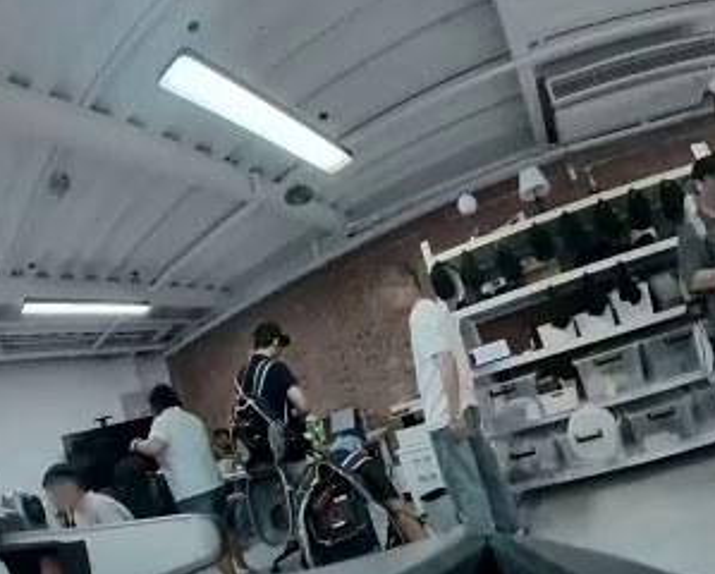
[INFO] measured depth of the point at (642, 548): 0.95 m.
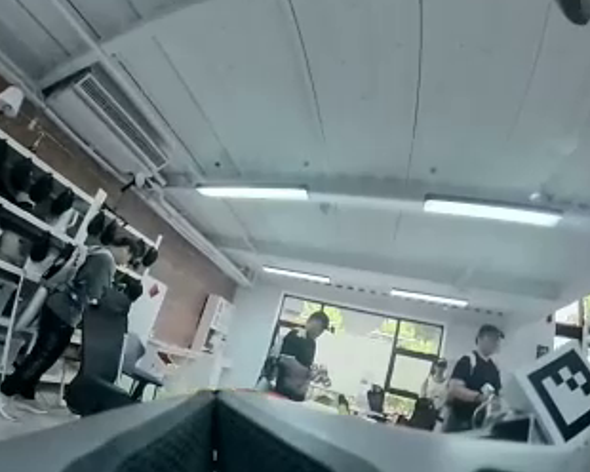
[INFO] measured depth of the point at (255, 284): 5.95 m.
